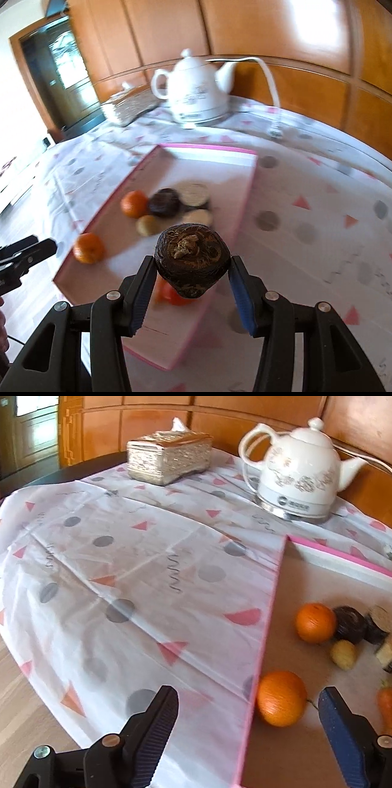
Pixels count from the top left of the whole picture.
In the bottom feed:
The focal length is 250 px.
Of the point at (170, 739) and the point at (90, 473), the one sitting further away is the point at (90, 473).
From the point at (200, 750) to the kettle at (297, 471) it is 411 mm.
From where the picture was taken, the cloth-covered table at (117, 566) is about 293 mm away.
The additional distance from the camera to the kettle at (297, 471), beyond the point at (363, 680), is 176 mm.
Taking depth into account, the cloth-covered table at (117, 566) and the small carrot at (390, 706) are 318 mm apart.
